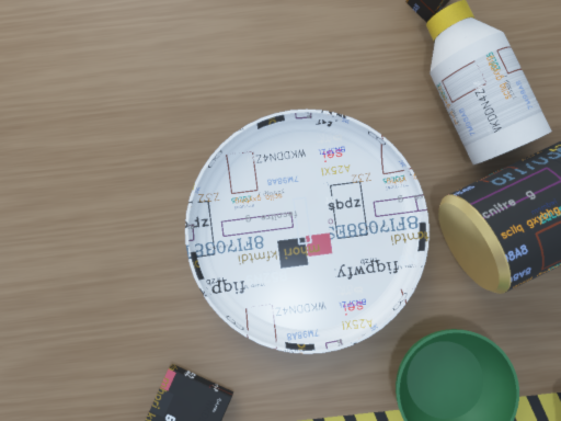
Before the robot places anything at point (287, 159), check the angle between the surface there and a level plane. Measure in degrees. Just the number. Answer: 0
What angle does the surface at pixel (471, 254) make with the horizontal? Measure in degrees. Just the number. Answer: 90
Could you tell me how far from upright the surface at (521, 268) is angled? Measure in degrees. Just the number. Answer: 58
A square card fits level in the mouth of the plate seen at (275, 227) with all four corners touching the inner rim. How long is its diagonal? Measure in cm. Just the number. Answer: 17.6
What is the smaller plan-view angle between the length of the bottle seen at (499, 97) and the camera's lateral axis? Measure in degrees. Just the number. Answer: 66
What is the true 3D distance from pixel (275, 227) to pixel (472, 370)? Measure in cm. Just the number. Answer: 18.4
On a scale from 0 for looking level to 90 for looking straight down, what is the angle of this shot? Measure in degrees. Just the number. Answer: 87
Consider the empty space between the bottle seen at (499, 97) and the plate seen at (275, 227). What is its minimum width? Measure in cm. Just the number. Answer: 4.1
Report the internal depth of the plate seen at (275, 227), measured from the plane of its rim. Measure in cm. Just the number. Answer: 1.2
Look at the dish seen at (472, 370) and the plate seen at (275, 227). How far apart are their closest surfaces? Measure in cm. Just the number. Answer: 2.3
